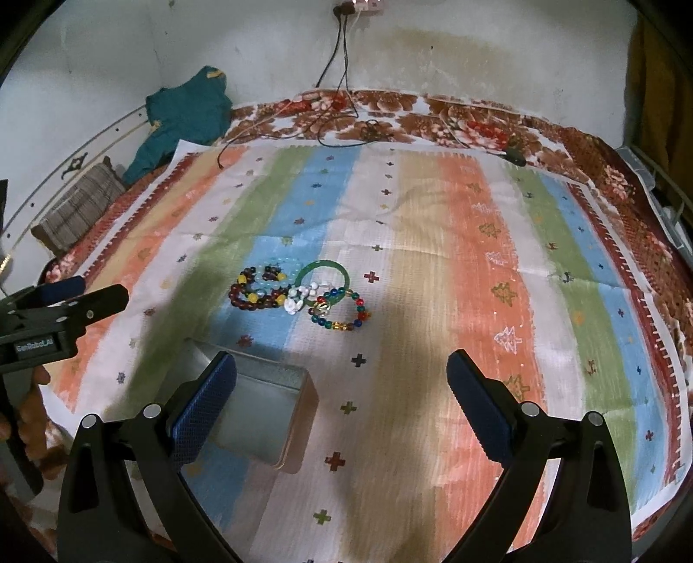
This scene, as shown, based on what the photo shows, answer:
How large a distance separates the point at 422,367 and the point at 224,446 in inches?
9.17

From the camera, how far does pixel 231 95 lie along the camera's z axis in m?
0.876

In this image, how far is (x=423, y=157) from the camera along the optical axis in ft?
1.931

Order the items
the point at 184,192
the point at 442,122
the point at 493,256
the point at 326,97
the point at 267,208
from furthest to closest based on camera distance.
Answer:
1. the point at 326,97
2. the point at 442,122
3. the point at 184,192
4. the point at 267,208
5. the point at 493,256

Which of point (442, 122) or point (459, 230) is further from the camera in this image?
point (442, 122)

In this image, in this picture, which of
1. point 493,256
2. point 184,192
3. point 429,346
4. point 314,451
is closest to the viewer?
point 314,451

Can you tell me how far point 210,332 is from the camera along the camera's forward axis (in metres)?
0.317

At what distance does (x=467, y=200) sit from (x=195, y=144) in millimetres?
866

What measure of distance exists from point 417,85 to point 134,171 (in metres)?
1.068

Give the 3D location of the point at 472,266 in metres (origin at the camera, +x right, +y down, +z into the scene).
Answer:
(0.185, -0.024, 0.359)

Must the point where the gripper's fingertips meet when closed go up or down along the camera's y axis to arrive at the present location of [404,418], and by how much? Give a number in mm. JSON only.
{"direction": "down", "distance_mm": 99}

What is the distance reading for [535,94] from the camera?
0.606 metres

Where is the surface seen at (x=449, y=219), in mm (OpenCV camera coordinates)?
(178, -109, 428)

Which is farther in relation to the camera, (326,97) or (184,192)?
(326,97)

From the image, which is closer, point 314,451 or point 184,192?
point 314,451

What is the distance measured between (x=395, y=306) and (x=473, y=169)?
0.444m

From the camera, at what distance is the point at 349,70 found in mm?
751

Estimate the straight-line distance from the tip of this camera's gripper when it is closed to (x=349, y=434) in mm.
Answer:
150

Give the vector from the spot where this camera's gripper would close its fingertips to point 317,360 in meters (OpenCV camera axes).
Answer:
(-0.033, 0.051, 0.162)

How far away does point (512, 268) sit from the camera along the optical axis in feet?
1.165

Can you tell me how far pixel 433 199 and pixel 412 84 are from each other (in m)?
0.633

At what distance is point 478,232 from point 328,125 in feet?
1.964

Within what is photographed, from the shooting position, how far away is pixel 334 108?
807mm

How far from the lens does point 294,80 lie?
80.7cm

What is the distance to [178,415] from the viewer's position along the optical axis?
0.209 feet

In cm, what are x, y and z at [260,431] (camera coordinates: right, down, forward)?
(-8.8, 15.3, 23.5)

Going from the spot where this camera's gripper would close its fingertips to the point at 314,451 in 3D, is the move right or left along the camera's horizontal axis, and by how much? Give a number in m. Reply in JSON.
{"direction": "left", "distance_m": 0.032}
